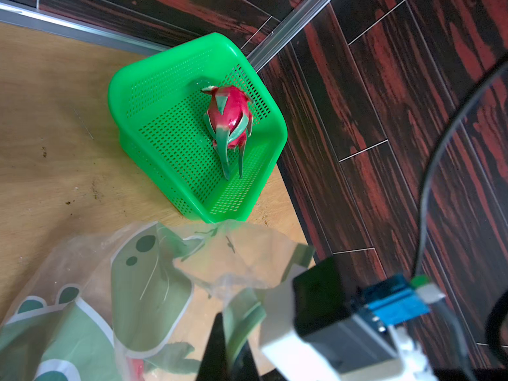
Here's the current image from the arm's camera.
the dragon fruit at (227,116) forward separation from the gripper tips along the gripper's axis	38 centimeters
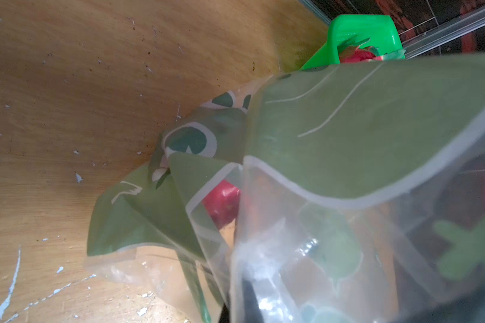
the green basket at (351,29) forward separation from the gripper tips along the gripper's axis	35 centimeters
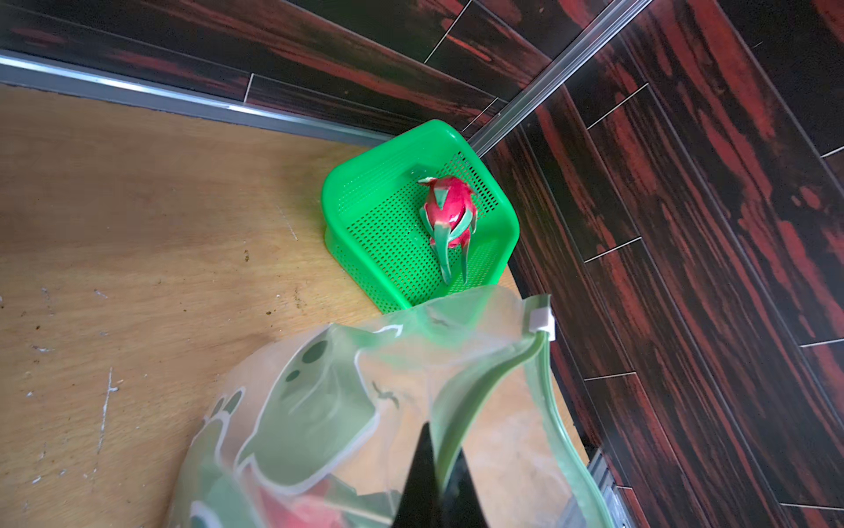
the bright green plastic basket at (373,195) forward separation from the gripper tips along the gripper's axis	42 centimeters
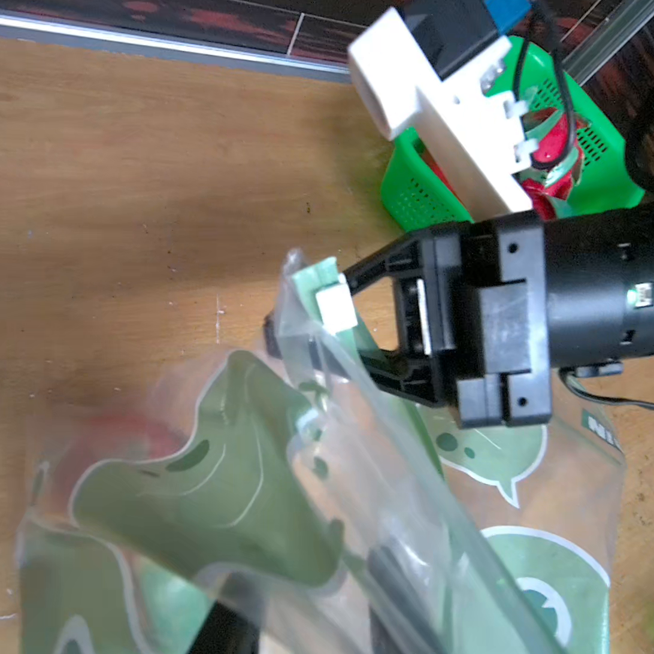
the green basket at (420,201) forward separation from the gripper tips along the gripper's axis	37 centimeters
